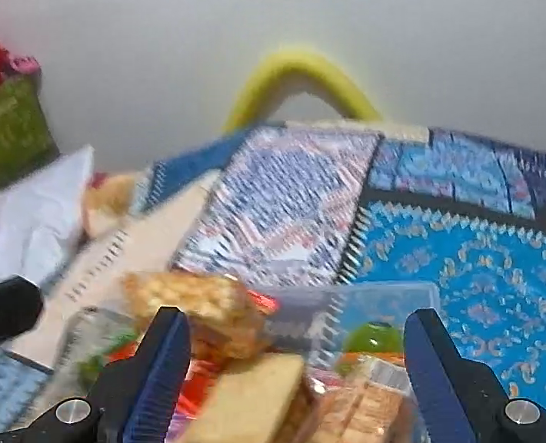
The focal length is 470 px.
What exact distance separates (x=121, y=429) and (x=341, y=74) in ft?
4.258

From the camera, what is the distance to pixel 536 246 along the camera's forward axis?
0.419m

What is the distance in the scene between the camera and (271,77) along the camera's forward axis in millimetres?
1320

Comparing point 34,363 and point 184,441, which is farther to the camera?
point 34,363

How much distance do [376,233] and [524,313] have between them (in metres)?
0.162

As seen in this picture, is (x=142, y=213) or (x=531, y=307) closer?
(x=531, y=307)

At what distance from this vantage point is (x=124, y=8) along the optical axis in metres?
1.335

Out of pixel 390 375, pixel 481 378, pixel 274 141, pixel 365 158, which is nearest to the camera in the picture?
pixel 481 378

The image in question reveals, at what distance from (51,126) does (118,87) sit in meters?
0.405

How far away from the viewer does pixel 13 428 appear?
0.352 meters

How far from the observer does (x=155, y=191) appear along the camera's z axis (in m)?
0.725

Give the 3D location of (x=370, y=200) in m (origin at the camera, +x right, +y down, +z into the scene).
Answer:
(0.100, -0.021, 0.486)

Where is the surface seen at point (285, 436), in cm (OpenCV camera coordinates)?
(0.6, 11.8, 24.3)

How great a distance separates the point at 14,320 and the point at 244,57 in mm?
1303

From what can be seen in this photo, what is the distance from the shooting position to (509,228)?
441 millimetres

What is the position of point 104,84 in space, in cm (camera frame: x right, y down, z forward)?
(-58.0, -46.4, 151.7)

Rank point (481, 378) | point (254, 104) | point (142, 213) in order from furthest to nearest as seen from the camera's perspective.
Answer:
1. point (254, 104)
2. point (142, 213)
3. point (481, 378)

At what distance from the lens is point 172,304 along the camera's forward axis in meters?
0.277

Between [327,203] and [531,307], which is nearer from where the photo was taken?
[531,307]

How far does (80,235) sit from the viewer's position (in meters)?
0.876

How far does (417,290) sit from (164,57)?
51.53 inches

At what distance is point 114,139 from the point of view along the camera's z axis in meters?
1.640

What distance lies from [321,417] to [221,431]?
0.057m
